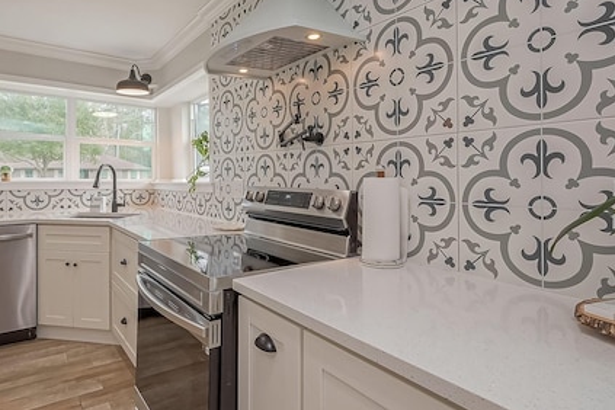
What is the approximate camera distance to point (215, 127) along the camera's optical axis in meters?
2.49

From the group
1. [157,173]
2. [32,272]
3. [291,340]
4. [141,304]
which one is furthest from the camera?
[157,173]

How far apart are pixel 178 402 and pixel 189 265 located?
47 centimetres

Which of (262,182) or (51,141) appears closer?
(262,182)

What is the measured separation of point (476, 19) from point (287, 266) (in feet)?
3.11

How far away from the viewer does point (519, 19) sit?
1.01 m

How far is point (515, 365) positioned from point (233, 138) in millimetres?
1956

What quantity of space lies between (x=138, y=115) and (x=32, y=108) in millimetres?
976

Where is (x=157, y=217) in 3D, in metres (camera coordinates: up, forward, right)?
(-0.09, 2.83, -1.21)

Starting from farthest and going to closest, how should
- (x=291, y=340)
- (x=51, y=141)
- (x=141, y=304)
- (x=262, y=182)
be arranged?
1. (x=51, y=141)
2. (x=262, y=182)
3. (x=141, y=304)
4. (x=291, y=340)

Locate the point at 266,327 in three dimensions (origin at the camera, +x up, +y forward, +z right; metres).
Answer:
(-0.31, 0.95, -0.11)

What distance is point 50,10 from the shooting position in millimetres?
2313

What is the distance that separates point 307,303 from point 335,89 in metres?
0.99

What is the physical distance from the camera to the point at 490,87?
42.5 inches

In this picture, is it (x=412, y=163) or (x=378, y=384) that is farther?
(x=412, y=163)

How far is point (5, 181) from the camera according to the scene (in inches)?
114

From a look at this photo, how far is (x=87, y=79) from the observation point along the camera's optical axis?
3223 mm

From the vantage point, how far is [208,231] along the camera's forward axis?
2055 millimetres

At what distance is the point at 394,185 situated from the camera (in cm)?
122

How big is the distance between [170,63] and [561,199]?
318 cm

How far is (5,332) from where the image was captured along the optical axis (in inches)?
98.2

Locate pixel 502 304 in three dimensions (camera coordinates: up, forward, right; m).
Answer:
(-0.22, 0.93, 0.44)

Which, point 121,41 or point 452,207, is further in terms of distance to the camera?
point 121,41
